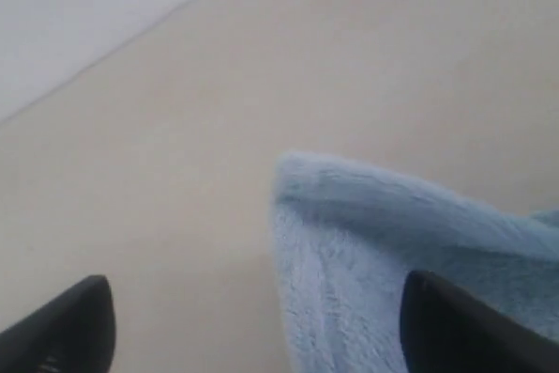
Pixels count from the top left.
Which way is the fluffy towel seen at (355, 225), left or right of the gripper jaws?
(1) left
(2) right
(2)
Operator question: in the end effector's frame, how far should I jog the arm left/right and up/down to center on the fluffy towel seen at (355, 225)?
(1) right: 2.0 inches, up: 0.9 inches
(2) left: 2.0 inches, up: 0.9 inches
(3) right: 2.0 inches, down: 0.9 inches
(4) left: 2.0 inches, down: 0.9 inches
(3)
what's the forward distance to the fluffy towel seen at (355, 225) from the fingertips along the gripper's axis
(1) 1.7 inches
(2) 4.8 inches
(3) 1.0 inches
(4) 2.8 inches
(2)
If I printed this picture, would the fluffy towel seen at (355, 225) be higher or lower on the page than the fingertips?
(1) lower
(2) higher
(2)
